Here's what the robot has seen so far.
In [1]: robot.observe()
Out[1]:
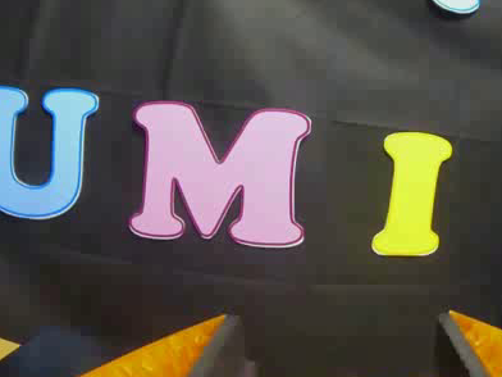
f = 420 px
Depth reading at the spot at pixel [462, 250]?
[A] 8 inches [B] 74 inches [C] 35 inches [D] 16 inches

C

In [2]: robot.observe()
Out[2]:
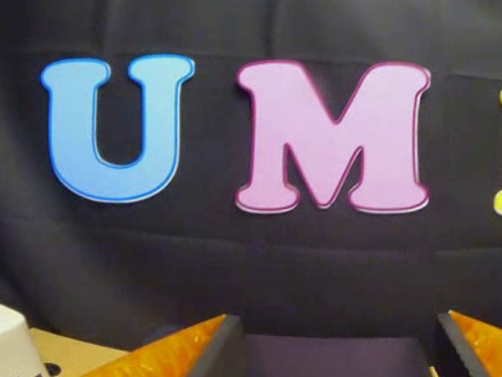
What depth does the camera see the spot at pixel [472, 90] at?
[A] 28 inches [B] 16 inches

A

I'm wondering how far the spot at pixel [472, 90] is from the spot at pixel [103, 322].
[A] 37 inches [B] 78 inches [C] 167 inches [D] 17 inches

A

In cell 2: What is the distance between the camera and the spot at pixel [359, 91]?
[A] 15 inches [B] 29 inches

B

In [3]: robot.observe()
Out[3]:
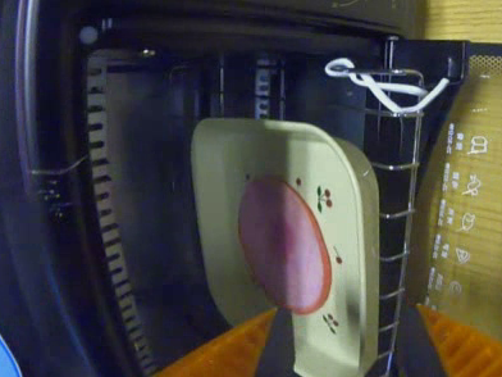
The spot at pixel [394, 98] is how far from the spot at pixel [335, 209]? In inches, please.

2 inches

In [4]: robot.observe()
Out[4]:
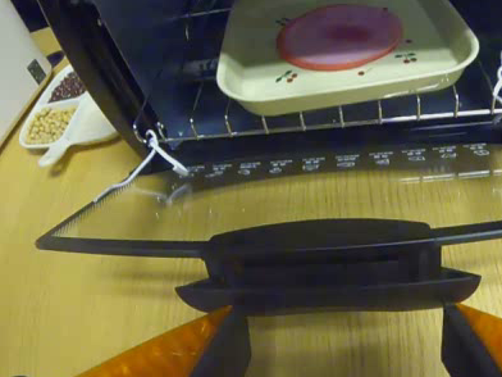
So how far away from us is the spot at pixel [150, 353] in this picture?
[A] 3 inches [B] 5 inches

B

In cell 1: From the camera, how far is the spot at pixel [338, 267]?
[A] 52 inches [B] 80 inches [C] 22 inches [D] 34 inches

D

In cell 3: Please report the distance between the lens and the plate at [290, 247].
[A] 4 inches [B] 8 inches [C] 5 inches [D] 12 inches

B

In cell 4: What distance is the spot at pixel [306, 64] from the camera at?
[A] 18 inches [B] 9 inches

B

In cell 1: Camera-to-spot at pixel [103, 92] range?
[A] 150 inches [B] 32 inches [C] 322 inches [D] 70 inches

B

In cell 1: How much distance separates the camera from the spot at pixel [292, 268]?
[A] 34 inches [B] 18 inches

A

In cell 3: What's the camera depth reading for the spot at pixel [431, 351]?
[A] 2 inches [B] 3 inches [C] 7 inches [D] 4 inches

D

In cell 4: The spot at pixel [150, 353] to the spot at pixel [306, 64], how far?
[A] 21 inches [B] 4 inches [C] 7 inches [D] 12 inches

C

